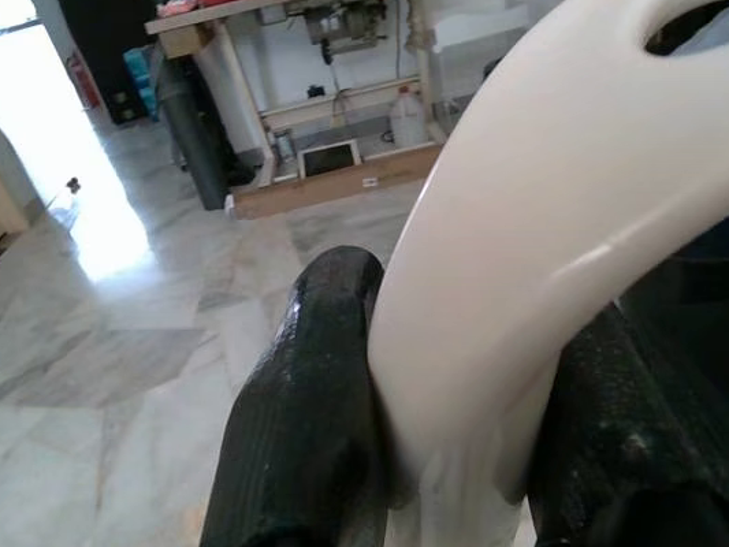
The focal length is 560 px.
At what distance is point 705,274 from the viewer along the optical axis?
88.8 cm

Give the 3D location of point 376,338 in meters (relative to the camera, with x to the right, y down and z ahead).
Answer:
(0.001, 0.008, 0.066)

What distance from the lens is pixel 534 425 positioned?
0.065 meters

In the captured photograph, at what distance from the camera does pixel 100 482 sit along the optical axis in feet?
3.612

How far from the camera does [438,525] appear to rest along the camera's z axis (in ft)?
0.234

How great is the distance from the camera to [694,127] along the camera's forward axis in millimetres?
67

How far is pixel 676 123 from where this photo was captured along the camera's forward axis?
6.9cm

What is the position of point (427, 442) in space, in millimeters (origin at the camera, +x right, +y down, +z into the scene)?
(7, 19, 63)

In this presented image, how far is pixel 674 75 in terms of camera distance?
69 mm

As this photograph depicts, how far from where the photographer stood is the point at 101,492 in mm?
1077

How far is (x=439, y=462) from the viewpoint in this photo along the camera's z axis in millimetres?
64

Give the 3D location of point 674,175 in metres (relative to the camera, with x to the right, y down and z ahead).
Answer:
(0.039, -0.012, 0.069)
